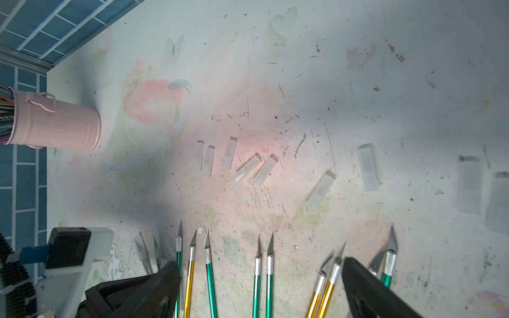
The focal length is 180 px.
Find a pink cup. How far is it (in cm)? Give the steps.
Position in the image: (52, 123)
Edges: (52, 146), (57, 100)
Size in pixels = sqrt((57 - 52)^2 + (146 - 100)^2) = 46 px
Real size ≈ 8.3 cm
Distance from the camera = focal length * real size / size in pixels = 180 * 8.3 / 46 = 32.5 cm
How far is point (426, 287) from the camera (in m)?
0.164
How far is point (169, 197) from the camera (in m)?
0.303
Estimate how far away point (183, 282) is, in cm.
28.6
